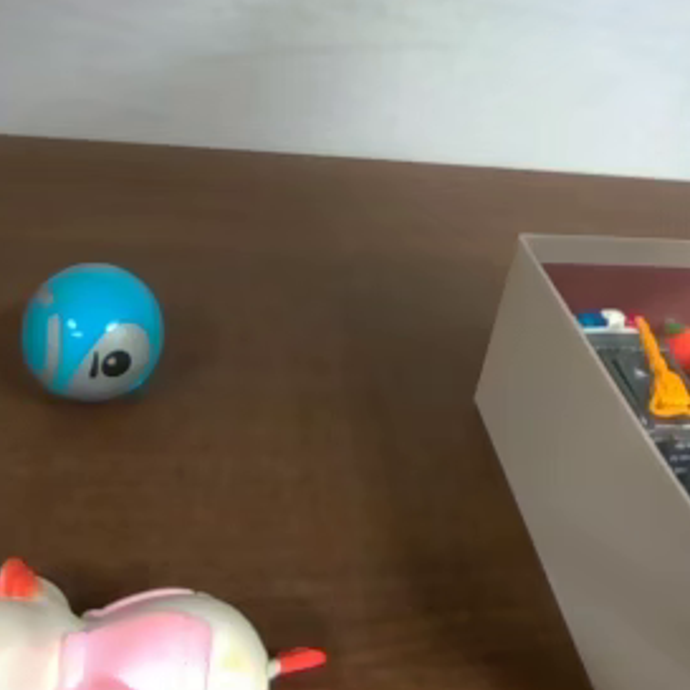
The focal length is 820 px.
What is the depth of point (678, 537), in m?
0.221
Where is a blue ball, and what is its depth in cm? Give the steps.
Position in the image: (92, 319)
Opposite edges: (24, 332), (163, 332)
Size in pixels = 163 − 24 = 139 px
Actual size ≈ 5.6 cm
Distance from the camera = focal length × actual size ÷ size in pixels = 820 × 5.6 ÷ 139 = 33.0 cm
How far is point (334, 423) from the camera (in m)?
0.371
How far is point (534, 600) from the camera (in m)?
0.301
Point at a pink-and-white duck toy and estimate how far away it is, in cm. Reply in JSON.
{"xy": [160, 653], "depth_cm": 21.0}
